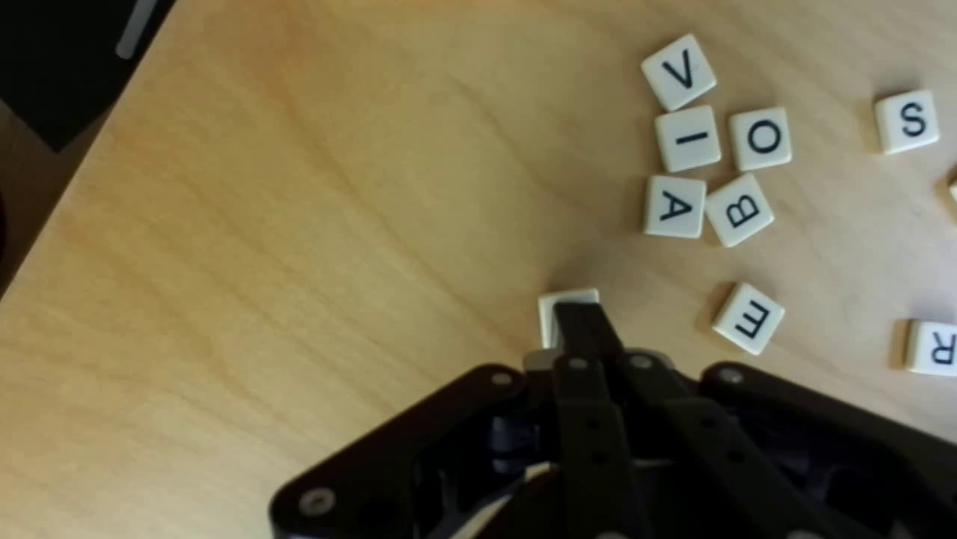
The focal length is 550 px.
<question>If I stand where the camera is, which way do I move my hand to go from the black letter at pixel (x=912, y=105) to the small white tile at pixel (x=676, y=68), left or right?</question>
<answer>left</answer>
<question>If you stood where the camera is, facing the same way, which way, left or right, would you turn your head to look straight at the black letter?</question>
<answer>right</answer>
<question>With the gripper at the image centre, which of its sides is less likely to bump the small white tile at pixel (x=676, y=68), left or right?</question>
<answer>left</answer>
